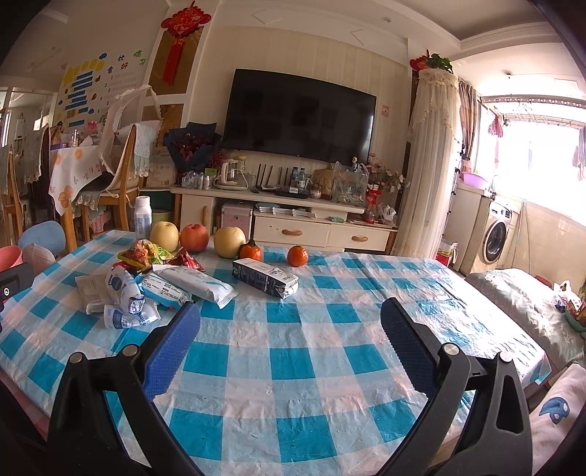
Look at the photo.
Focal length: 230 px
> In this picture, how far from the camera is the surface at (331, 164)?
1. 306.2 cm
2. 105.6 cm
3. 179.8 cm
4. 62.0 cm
3
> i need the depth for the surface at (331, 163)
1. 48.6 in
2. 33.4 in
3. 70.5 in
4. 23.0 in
3
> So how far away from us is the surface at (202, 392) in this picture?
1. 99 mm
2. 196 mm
2
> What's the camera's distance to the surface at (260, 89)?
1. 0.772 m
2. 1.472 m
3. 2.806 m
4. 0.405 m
2
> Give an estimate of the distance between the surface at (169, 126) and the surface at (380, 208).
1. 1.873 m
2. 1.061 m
1
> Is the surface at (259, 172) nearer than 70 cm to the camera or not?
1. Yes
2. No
2
